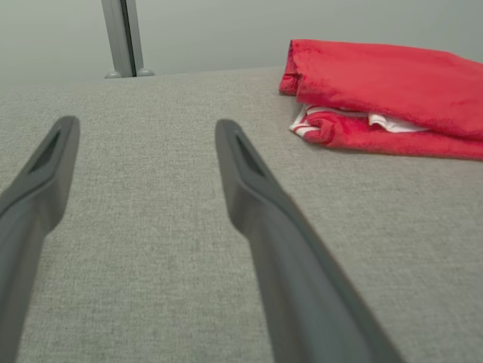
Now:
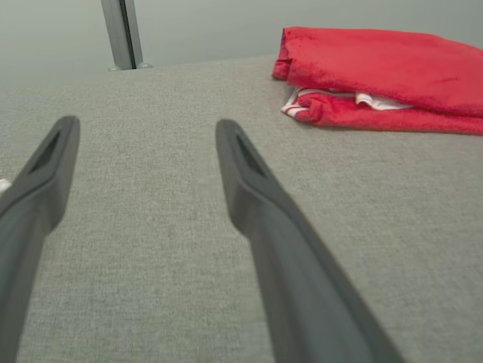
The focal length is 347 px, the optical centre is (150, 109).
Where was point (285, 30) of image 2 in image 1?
[293, 42]
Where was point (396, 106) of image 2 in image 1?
[411, 128]
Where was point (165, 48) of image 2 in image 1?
[167, 55]
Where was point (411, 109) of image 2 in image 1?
[427, 132]
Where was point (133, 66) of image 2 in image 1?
[134, 72]
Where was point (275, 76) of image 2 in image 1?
[282, 91]
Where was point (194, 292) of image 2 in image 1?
[195, 335]
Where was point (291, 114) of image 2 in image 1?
[299, 134]
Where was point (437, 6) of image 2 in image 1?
[446, 20]
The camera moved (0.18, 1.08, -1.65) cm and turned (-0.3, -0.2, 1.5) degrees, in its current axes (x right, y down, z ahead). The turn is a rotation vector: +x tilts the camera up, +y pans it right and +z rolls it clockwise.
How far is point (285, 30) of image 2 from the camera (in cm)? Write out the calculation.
In image 1: (293, 42)
Lens distortion: small
Without the rotation = (293, 42) rotated by (0.3, 0.2, -1.5) degrees = (293, 36)
Shift in x = 293 - 285 = 8 px, too small to triangulate
Depth by eye ≈ 40.6 cm
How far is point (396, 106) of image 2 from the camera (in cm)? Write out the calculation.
In image 1: (411, 128)
Lens distortion: too large to triangulate
Depth by eye ≈ 28.1 cm
